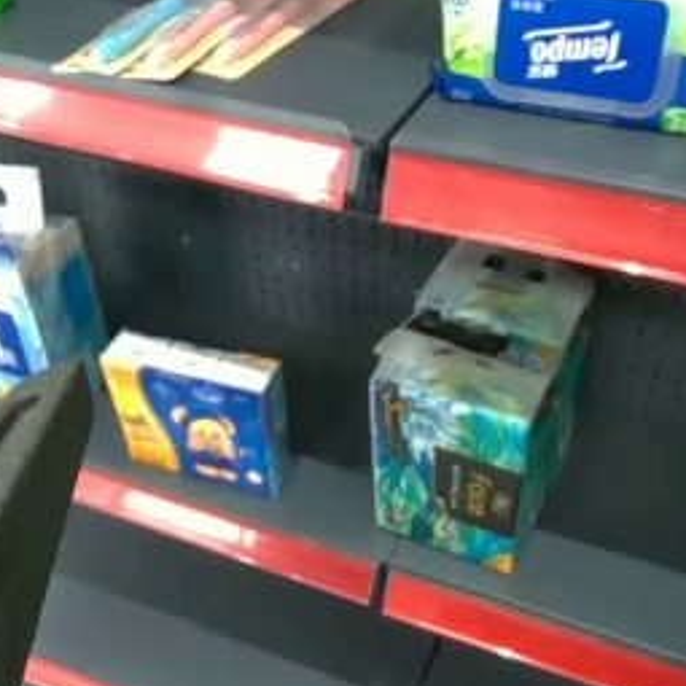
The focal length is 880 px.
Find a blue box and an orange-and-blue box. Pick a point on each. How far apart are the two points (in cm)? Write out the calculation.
Blue box: pixel (1, 305), depth ≈ 78.5 cm
Orange-and-blue box: pixel (197, 412), depth ≈ 75.4 cm
Gap across the image ≈ 20.6 cm
Depth gap = 78.5 − 75.4 = 3.1 cm
Distance = √(gap across the image² + depth gap²) = √(20.6² + 3.1²) = 20.8 cm
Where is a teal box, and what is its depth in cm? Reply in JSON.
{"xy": [480, 412], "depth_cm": 64.4}
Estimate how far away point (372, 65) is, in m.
0.579
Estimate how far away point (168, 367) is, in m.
0.734
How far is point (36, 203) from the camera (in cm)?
76.6
